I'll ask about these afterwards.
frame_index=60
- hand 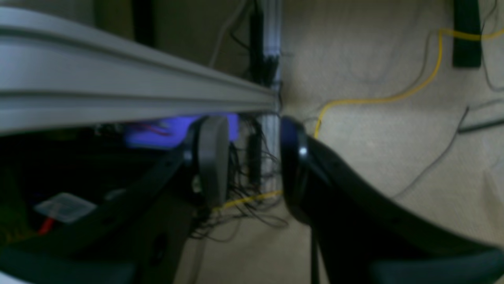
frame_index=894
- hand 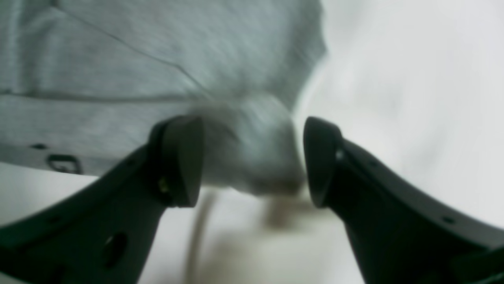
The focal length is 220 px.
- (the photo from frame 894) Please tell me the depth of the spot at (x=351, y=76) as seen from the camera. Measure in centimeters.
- Approx. 16.3 centimetres.
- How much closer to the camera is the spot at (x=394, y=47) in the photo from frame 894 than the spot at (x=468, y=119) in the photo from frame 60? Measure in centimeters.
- 54.8 centimetres.
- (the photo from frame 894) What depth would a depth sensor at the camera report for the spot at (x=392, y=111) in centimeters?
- Approx. 16.1 centimetres.
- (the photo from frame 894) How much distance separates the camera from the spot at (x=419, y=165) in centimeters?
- Approx. 16.0 centimetres.
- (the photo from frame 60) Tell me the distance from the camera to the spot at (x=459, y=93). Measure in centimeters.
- Approx. 70.2 centimetres.
